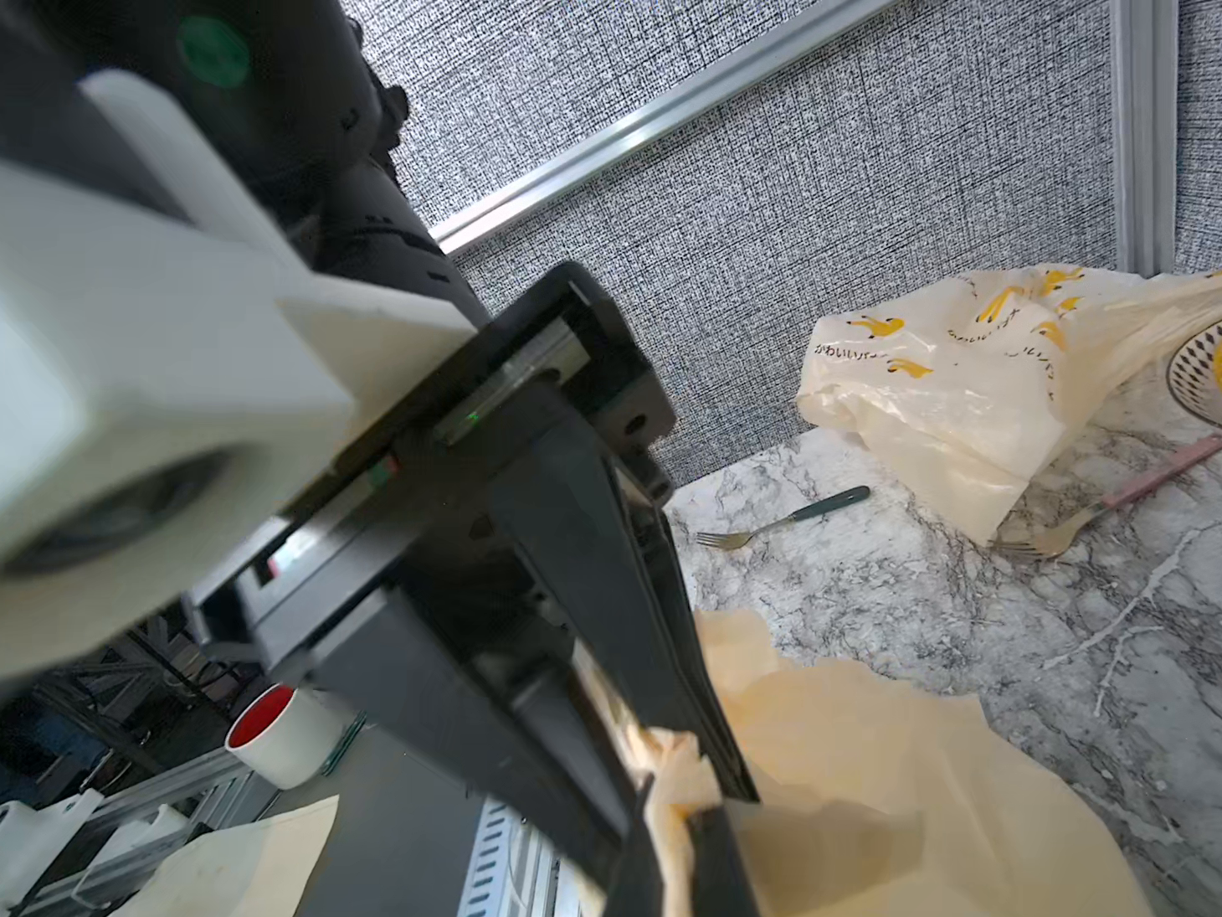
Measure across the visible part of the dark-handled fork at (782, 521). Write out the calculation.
Real size ≈ 19.4 cm
Opposite edges: (703, 545), (868, 496)
Apparent size = √((868 - 703)² + (545 - 496)²) = 172 px
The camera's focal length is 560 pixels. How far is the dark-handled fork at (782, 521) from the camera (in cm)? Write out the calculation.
Distance from the camera = focal length · real size / apparent size = 560 · 19.4 / 172 = 63.2 cm
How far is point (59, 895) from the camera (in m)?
0.67
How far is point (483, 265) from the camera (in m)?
0.70
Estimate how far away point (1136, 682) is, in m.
0.35
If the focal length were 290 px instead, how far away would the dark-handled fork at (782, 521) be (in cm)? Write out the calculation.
Distance from the camera = focal length · real size / apparent size = 290 · 19.4 / 172 = 32.7 cm
